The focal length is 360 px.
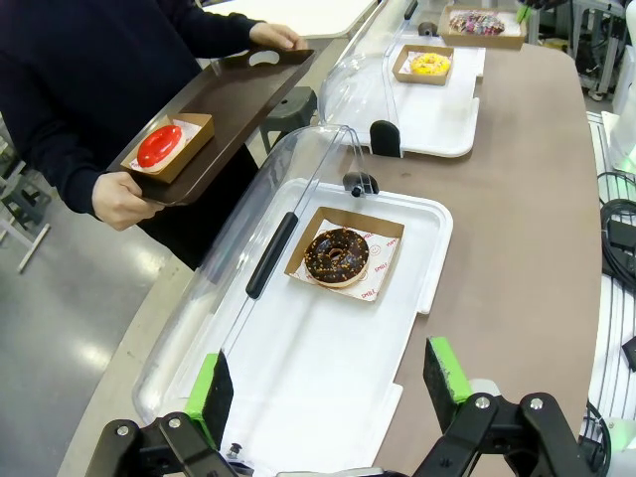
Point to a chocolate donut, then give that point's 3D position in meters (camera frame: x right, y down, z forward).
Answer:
(337, 254), at (0.029, 0.017, 0.516)

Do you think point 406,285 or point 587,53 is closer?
point 406,285

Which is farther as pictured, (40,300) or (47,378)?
(40,300)

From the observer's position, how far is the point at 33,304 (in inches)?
78.18

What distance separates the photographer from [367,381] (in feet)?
1.41

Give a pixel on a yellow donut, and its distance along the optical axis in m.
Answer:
(428, 64), 0.725 m

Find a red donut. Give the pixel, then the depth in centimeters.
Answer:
(158,145), 44.7 centimeters

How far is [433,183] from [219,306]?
414mm

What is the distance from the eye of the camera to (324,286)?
494 mm

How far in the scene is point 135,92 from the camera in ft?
1.78

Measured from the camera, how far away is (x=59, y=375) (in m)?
1.63

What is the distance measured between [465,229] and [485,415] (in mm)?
482

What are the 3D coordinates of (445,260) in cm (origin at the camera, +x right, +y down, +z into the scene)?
(18.8, 2.6, 50.4)

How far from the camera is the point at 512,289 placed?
453 millimetres

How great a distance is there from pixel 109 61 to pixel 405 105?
57.7 cm

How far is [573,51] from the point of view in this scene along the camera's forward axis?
172.3cm

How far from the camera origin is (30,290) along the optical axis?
2.07m

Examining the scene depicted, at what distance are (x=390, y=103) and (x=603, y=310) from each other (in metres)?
0.60

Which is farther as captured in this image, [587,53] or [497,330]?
[587,53]

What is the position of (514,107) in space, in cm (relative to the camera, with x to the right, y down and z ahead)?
(41.2, -28.3, 63.7)

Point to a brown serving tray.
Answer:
[238, 99]
